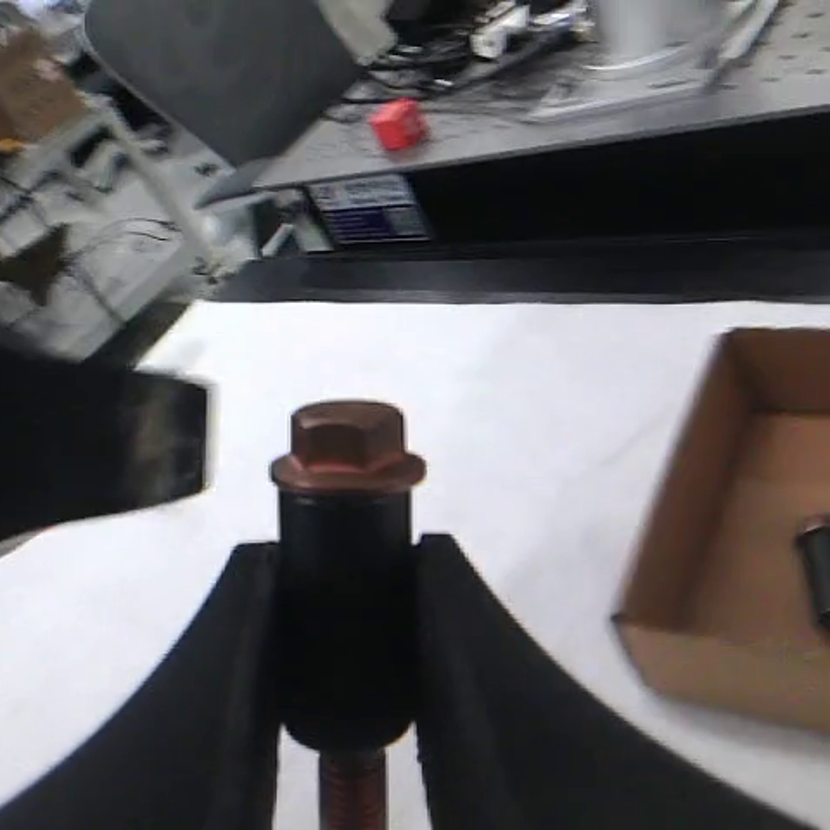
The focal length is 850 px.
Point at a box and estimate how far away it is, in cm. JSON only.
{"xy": [780, 445], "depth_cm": 38.8}
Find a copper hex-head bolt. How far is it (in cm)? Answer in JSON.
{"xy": [346, 441], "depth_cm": 10.6}
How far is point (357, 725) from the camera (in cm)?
10.8
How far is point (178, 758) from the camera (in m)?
0.076
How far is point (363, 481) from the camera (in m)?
0.104
